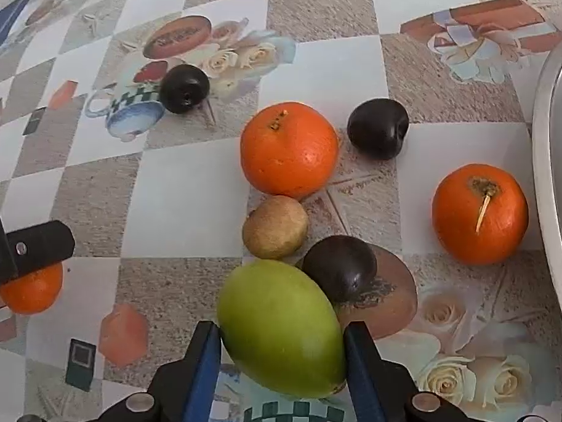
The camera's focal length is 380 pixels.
Is the width of the small brown fruit seen at (274, 230) shorter than 13 millimetres?
A. No B. Yes
A.
In the image, should the green pear-shaped fruit seen at (281, 332) move up or down to reach the small brown fruit seen at (274, 230)?
A. down B. up
B.
